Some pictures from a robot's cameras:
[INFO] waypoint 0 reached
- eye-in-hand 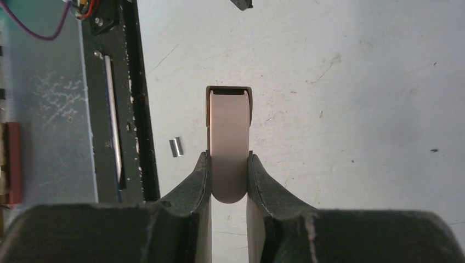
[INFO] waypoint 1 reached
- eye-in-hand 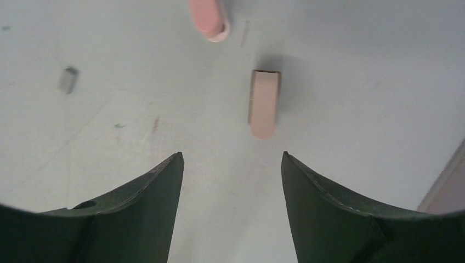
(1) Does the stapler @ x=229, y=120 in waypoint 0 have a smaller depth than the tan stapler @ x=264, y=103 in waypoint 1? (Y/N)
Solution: Y
